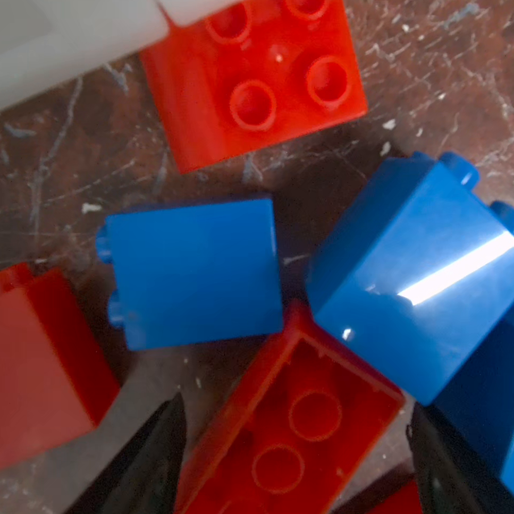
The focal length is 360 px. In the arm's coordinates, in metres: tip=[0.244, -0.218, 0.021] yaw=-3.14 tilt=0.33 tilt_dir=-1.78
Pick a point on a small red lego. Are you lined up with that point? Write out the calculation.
Small red lego: at (308, 412)
Where the gripper would land: (294, 424)
Gap right in the image: about 0.003 m
Gap up in the image: about 0.007 m
Image right, in the arm's axes = (cos(yaw), sin(yaw)) = (cos(-3.14), sin(-3.14)) = (-1.000, -0.002)
Image up, in the arm's axes = (-sin(yaw), cos(yaw)) = (0.002, -1.000)
Move = gap right * image right + gap up * image up = 0.003 * (-1.000, -0.002) + 0.007 * (0.002, -1.000) = (-0.003, -0.007) m
New position = tip + move = (0.244, -0.218) + (-0.003, -0.007) = (0.241, -0.225) m
Distance to move = sqrt((-0.003)^2 + (-0.007)^2) = 0.008 m
Lined up (within 0.02 m)? 0.008 < 0.02, so yes
